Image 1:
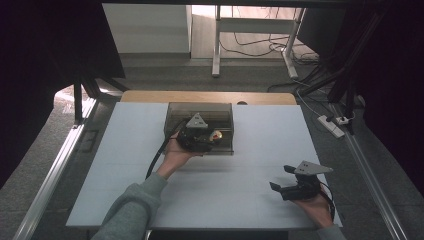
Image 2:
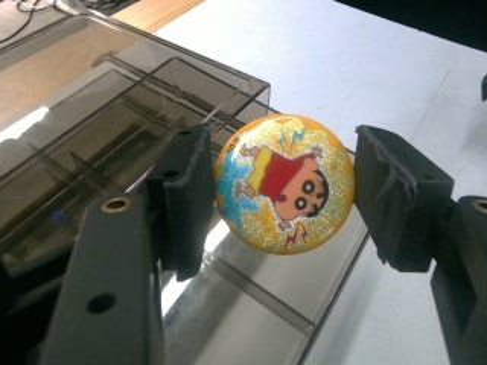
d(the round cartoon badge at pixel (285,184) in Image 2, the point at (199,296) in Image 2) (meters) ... 0.139
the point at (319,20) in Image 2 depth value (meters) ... 0.402
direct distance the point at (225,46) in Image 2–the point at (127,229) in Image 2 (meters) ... 0.335
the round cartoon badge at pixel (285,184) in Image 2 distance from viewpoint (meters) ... 0.094
